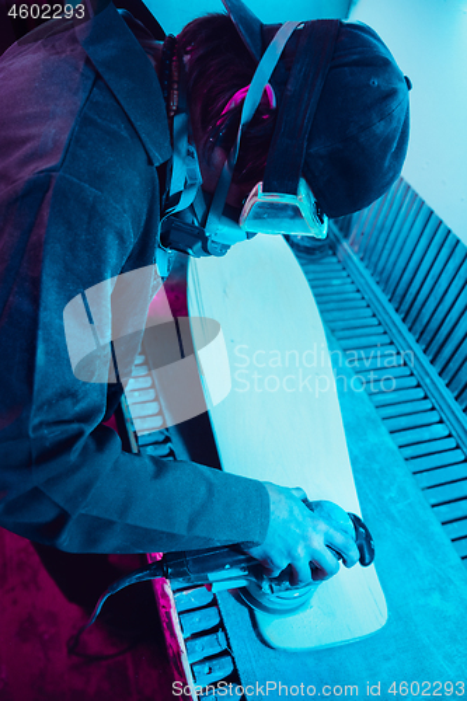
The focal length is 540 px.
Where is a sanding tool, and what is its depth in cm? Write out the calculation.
Location: (246, 569)
Edges: (69, 642), (372, 541)
Size in pixels = sqrt((372 - 69)^2 + (642 - 541)^2) = 319 px
Real size: about 39.7 cm
Distance from the camera = focal length * real size / size in pixels = 540 * 39.7 / 319 = 67.2 cm
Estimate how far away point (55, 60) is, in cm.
52.2
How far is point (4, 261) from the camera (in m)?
0.459
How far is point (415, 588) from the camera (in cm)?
91.3
